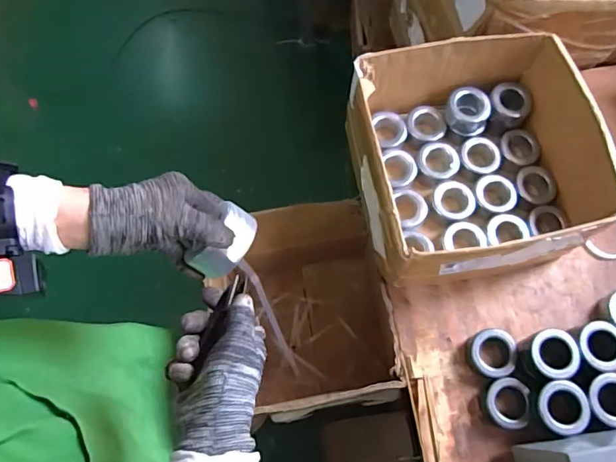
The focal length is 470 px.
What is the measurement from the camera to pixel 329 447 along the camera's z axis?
3.989 ft

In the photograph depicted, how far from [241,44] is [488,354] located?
1481 mm

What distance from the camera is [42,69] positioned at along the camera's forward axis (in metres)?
1.821

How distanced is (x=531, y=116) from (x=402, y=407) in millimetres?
793

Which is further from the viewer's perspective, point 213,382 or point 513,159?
point 513,159

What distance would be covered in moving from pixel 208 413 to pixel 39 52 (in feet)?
6.287

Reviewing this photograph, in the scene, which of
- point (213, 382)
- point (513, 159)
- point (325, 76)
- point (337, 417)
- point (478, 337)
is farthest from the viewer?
point (325, 76)

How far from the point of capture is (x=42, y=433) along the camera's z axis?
0.391m

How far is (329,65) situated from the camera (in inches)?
66.06

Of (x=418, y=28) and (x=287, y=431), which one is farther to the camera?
(x=287, y=431)

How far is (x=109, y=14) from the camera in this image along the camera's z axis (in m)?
1.832

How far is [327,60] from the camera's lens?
1.675m

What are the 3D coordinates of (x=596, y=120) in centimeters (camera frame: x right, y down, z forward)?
(41.2, -15.8, 64.4)

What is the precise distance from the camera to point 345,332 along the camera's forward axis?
985 mm

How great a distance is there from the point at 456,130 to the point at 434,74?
10.1 cm

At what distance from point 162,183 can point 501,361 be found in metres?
0.538

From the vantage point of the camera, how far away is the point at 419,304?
0.729 meters

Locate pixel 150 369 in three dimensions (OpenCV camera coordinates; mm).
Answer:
(-249, 221, 770)

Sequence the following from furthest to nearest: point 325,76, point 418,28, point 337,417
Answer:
point 325,76 > point 337,417 > point 418,28

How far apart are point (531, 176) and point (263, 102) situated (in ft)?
4.015

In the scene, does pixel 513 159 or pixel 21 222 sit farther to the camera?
pixel 513 159

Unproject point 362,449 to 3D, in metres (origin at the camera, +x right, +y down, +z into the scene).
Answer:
(0.141, 0.561, 1.201)

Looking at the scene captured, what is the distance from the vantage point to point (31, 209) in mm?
367
